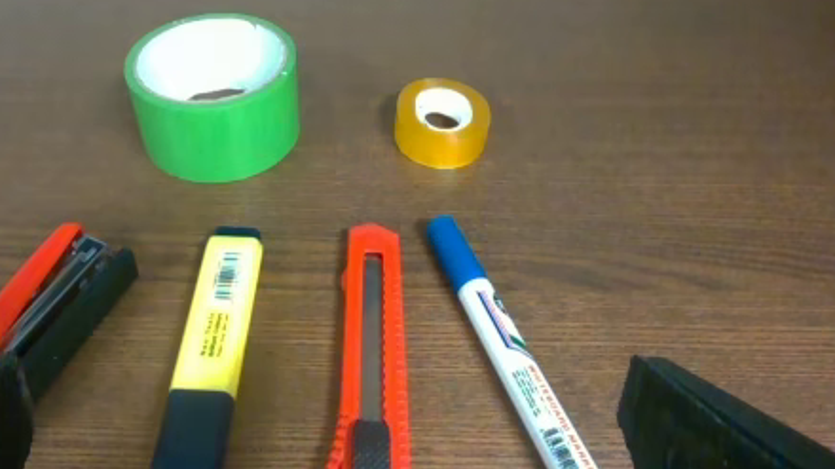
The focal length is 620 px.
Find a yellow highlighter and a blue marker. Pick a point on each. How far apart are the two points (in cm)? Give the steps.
Yellow highlighter: at (209, 361), depth ≈ 23.5 cm
Blue marker: at (517, 361), depth ≈ 23.6 cm
Gap across the image ≈ 11.8 cm
Depth gap = 23.6 - 23.5 = 0.1 cm
Distance = √(gap across the image² + depth gap²) = √(11.8² + 0.1²) = 11.8 cm
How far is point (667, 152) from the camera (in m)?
0.341
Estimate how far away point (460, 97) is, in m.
0.348
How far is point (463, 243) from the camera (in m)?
0.279
